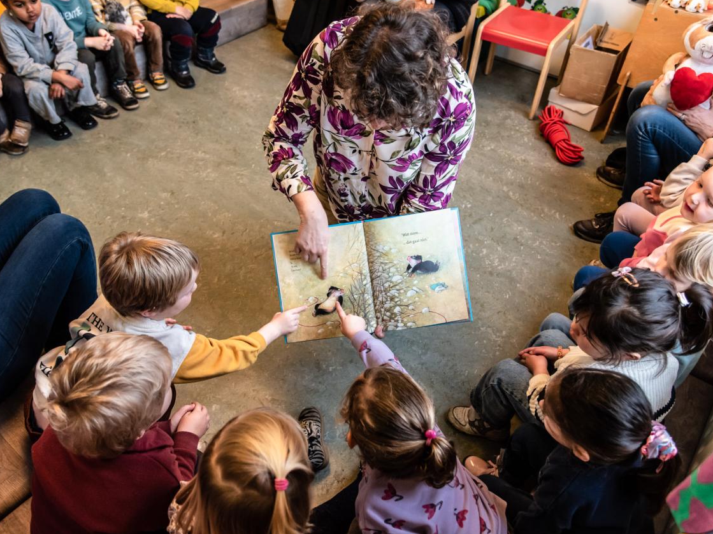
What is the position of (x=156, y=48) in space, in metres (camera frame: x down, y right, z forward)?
(-1.49, -1.37, 3.78)

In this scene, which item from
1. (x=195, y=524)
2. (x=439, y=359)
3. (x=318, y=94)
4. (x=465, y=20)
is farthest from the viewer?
(x=465, y=20)

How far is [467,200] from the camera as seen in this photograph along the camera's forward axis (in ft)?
10.4

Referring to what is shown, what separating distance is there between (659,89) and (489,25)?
1245 millimetres

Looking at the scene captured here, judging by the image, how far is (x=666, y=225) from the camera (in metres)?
2.14

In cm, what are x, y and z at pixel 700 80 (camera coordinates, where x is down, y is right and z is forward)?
(-90, 165, 280)

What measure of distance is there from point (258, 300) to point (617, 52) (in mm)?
2776

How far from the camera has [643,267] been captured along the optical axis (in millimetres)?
1905

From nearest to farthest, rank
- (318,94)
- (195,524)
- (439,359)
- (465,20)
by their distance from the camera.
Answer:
(195,524)
(318,94)
(439,359)
(465,20)

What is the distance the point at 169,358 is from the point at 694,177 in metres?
2.20

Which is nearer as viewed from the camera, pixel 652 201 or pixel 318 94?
pixel 318 94

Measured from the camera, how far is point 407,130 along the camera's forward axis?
179 centimetres

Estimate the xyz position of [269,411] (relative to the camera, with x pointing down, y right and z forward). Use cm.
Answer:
(31, -19, 121)

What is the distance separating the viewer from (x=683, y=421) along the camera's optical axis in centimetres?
222

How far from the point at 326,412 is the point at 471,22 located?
2.98 m

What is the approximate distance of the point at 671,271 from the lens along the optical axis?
5.98ft

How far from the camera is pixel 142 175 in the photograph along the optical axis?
3.19 metres

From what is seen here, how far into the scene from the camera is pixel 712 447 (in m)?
1.71

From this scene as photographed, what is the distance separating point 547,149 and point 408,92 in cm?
233

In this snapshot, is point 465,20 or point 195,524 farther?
point 465,20

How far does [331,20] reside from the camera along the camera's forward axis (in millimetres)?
4119

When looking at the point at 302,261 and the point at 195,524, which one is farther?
the point at 302,261

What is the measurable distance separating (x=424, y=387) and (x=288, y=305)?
28.8 inches
